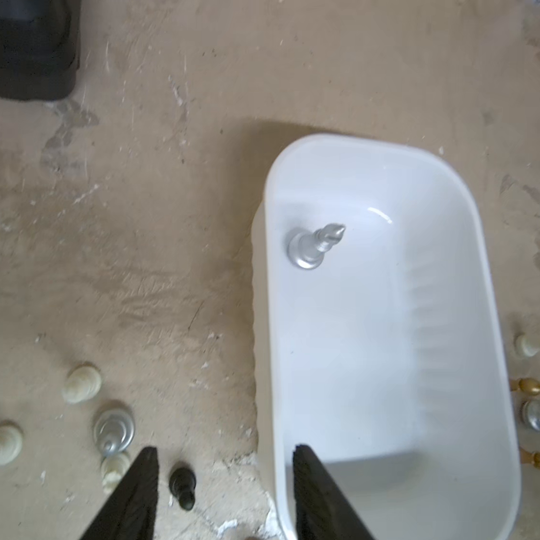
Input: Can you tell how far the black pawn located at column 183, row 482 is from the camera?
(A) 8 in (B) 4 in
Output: A
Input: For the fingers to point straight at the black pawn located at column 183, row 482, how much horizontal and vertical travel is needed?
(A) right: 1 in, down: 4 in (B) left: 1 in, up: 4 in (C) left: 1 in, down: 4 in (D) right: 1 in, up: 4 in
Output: C
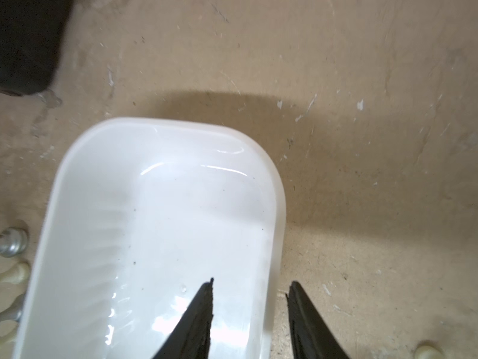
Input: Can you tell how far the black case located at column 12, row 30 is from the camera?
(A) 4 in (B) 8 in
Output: B
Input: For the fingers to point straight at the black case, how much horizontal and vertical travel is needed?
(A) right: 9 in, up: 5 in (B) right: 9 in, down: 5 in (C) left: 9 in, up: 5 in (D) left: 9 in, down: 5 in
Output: C
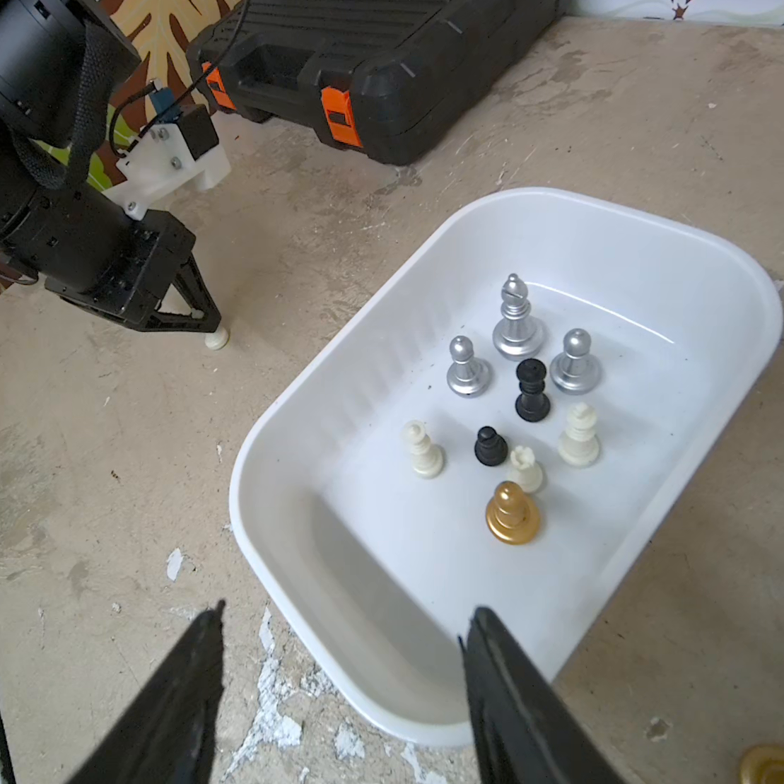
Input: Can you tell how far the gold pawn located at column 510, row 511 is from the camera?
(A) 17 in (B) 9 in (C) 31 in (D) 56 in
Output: B
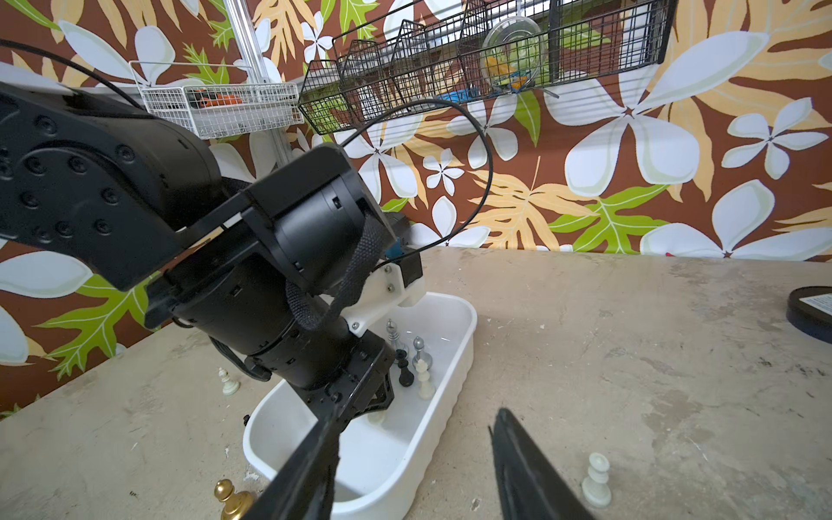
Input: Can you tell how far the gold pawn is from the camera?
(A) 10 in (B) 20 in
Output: A
